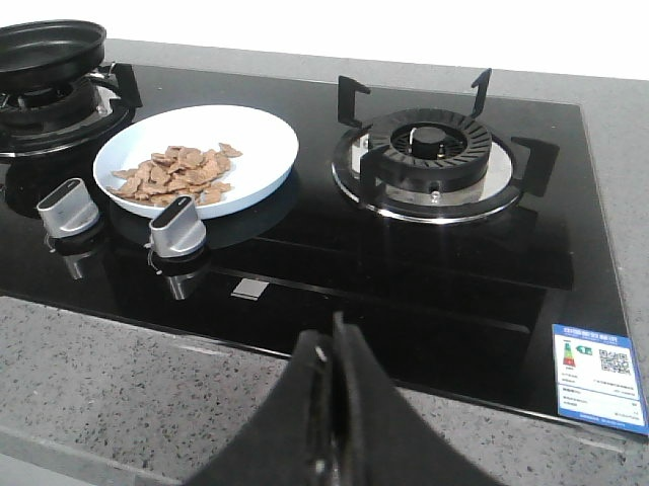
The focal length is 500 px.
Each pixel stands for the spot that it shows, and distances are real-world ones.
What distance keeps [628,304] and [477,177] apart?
151 millimetres

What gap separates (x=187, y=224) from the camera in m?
0.373

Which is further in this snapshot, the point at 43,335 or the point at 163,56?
the point at 163,56

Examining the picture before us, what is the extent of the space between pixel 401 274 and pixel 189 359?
157mm

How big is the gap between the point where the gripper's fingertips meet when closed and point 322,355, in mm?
20

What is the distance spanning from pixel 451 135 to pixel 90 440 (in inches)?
15.03

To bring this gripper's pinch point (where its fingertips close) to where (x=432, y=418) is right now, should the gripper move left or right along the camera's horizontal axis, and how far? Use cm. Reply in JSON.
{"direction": "right", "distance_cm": 6.0}

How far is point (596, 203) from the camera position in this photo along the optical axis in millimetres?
425

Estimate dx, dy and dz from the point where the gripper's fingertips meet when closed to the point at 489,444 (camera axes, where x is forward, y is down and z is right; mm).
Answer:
(154, 83, 87)

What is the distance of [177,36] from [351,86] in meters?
0.404

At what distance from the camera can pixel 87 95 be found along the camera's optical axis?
0.552m

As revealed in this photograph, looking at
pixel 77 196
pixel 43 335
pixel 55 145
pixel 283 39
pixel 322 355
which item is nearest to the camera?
pixel 322 355

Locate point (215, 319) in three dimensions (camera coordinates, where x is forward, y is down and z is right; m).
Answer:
(0.337, 0.059, -0.071)

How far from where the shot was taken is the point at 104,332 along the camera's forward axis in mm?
337

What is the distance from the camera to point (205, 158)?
1.544 feet

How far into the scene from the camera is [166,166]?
1.526 feet

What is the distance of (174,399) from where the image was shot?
296 millimetres

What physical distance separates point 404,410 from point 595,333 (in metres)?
0.289

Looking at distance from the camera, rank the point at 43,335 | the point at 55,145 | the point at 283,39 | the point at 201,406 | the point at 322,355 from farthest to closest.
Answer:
the point at 283,39 > the point at 55,145 > the point at 43,335 > the point at 201,406 > the point at 322,355

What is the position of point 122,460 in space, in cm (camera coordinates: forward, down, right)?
(26.9, 12.2, -10.6)

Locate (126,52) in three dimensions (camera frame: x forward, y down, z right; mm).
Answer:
(750, -267, -291)

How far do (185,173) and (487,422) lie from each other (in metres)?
0.321

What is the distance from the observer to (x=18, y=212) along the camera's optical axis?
1.444 ft

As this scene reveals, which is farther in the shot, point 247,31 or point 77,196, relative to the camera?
point 247,31

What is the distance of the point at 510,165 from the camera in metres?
0.455

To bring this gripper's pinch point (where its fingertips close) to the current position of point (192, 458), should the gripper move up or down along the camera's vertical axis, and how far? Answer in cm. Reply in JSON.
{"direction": "down", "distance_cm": 9.0}

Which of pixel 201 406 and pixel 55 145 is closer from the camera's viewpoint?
pixel 201 406
